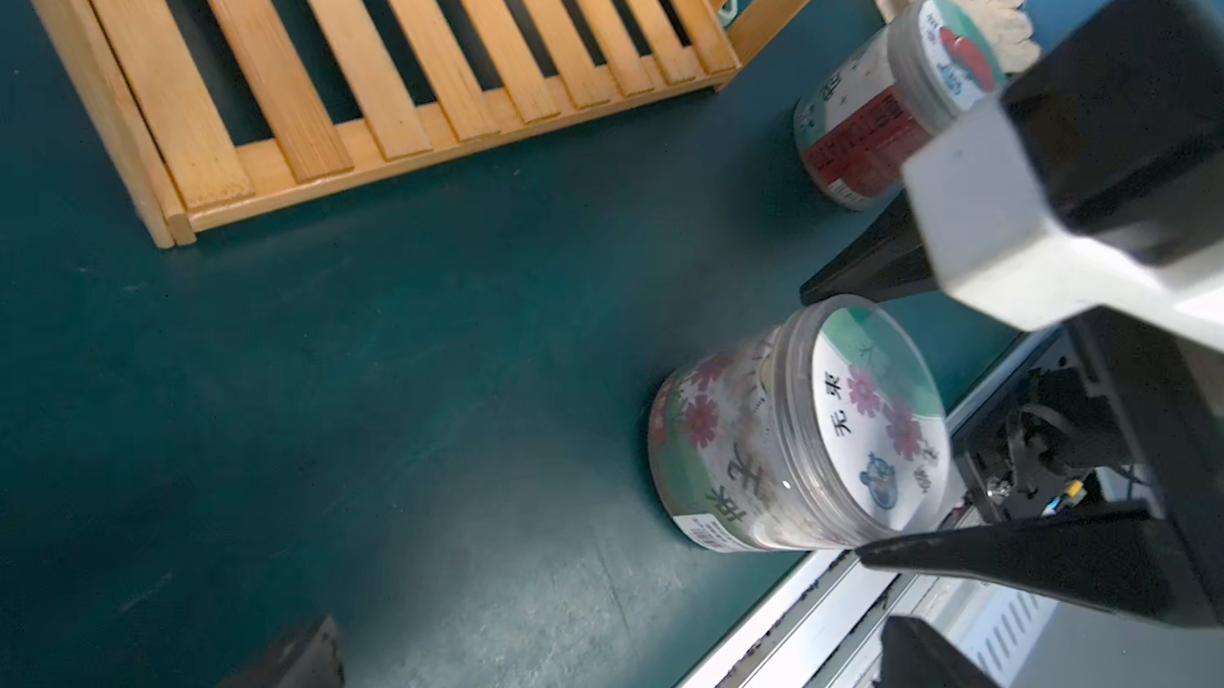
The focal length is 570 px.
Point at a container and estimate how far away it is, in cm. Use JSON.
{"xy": [796, 435], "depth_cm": 17.6}
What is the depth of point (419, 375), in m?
0.213
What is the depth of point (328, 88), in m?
0.222
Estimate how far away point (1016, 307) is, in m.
0.109
